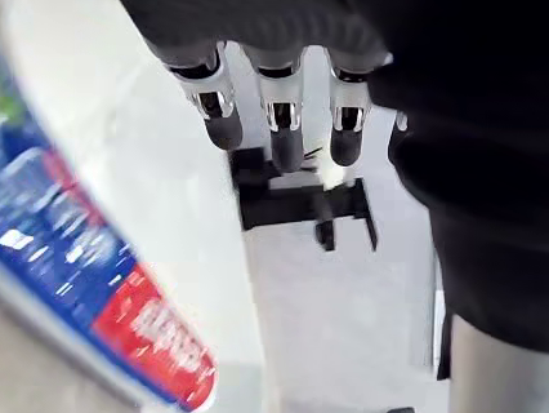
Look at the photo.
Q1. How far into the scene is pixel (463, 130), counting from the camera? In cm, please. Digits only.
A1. 5

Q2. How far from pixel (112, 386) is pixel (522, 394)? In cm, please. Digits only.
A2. 16

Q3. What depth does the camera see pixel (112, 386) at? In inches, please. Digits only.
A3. 7

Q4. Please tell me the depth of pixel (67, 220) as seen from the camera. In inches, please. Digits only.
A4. 5

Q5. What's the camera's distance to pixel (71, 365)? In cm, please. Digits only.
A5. 16

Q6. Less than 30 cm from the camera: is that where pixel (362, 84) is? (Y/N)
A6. Y

